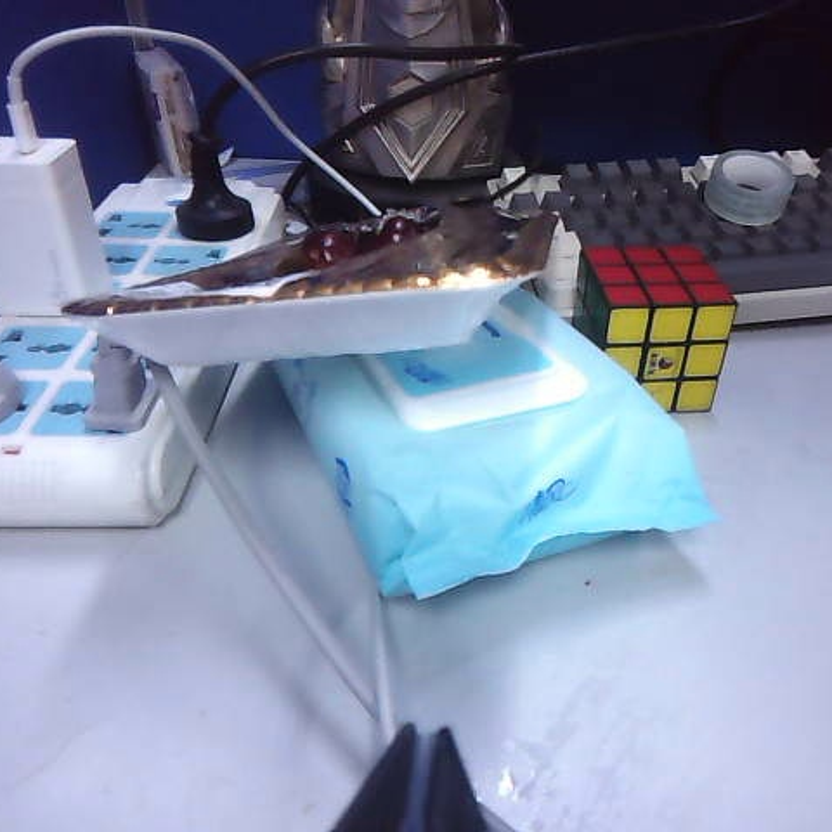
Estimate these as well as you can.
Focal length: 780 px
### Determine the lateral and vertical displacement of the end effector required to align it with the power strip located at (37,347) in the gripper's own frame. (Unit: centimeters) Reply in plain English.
To center the power strip located at (37,347) on the tool axis, the gripper moves 18.5 cm to the left and 5.3 cm down.

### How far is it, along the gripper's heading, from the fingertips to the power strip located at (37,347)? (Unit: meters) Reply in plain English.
Measured along the approach axis, the fingertips are short of the power strip located at (37,347) by 0.233 m.

